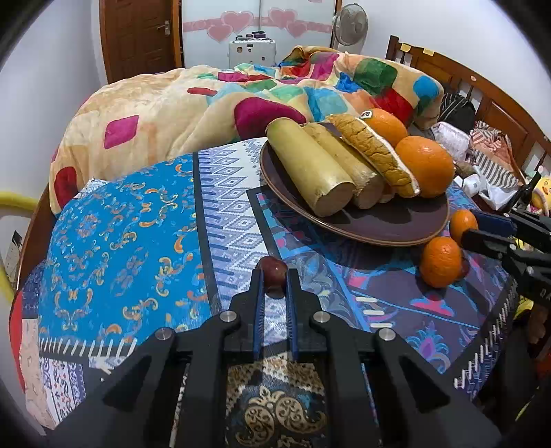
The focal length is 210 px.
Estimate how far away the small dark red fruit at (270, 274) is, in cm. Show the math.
Physical span ≈ 2.4 cm
Endpoints: (268, 296), (272, 256)
Span in pixels = √((272 − 268)² + (296 − 256)²) = 40 px
Depth = focal length × physical span / span in pixels = 210 × 2.4 / 40 = 12.6 cm
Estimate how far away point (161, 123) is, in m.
0.358
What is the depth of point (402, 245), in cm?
12.2
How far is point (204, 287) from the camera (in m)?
0.126
